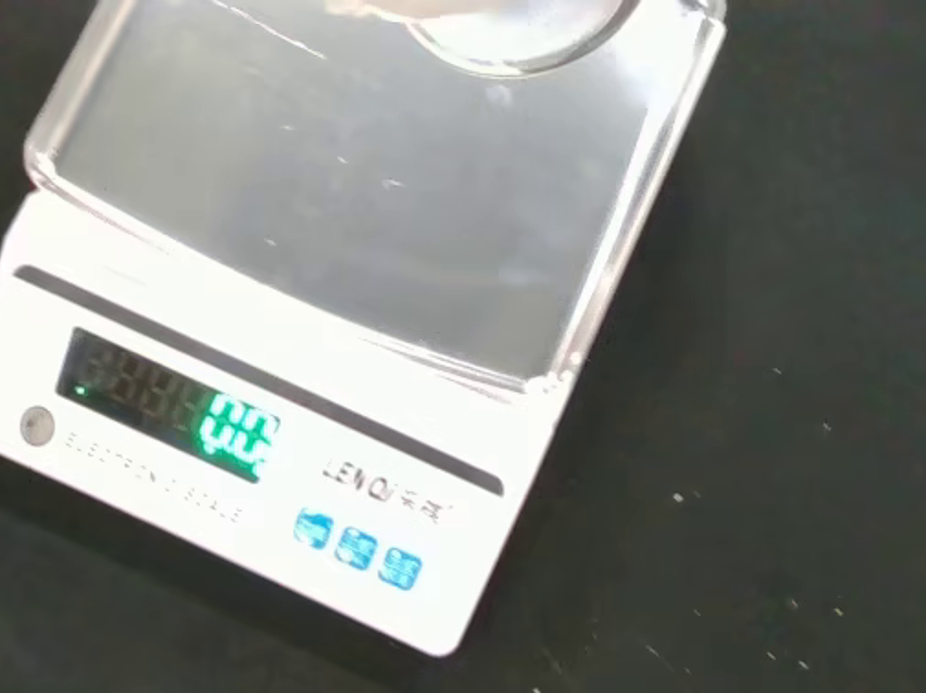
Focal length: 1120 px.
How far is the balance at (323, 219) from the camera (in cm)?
35.4
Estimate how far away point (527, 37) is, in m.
0.374
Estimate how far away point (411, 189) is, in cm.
36.4
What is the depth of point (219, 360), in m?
0.370
